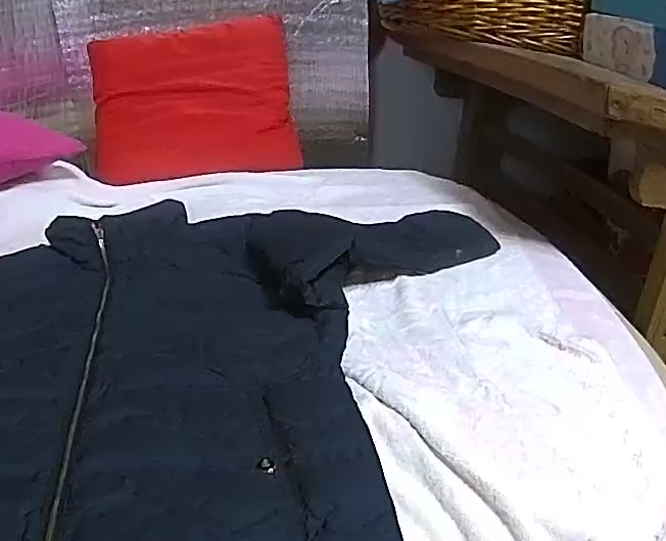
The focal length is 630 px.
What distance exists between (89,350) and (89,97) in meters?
0.907

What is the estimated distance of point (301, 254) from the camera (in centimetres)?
63.8

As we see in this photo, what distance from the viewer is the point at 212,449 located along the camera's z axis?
17.33 inches

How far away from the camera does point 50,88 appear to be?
124.9 cm

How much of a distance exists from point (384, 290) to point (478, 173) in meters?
0.864

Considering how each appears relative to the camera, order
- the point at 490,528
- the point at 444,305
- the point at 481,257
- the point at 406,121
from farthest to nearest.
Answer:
1. the point at 406,121
2. the point at 481,257
3. the point at 444,305
4. the point at 490,528

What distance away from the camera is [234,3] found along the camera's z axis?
4.131 feet

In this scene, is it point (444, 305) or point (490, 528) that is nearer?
point (490, 528)

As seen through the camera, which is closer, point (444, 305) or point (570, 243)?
point (444, 305)

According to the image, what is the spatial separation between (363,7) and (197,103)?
1.397ft

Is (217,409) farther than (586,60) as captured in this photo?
No

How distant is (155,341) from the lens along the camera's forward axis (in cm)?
56.7

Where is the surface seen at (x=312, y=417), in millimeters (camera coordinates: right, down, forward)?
(-15, 114, 479)

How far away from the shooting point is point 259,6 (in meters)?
1.269

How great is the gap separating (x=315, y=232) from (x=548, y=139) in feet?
2.702

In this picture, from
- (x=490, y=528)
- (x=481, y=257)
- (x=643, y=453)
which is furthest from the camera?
(x=481, y=257)

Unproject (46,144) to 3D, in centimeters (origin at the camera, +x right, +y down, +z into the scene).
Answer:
(-43.9, -21.1, 90.5)

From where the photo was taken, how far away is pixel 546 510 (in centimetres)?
44.1

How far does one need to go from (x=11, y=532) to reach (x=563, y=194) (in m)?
1.200

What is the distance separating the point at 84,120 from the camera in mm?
1297

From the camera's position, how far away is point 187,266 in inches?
27.56

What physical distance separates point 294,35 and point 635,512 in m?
1.149

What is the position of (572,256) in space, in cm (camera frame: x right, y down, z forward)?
(44.9, -3.8, 111.8)
